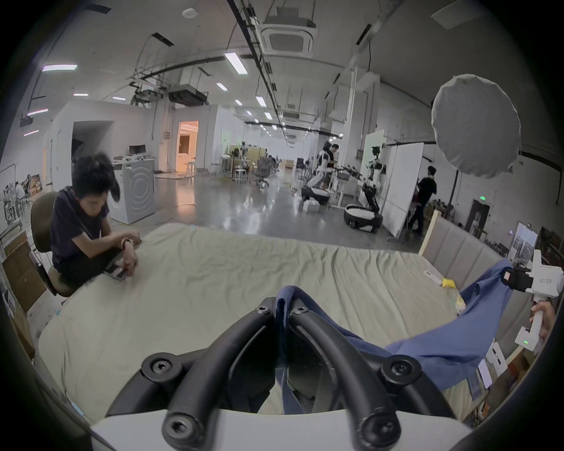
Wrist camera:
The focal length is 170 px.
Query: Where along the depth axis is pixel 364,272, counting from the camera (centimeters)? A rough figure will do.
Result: Somewhere near 80 centimeters.
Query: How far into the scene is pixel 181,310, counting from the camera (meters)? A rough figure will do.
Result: The camera is 0.44 meters from pixel 181,310.
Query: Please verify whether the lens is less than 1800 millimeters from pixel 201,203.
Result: no
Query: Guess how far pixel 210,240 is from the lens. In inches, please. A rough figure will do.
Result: 35 inches.
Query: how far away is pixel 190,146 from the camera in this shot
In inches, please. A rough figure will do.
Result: 236 inches, roughly.
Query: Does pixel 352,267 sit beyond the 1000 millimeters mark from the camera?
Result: no
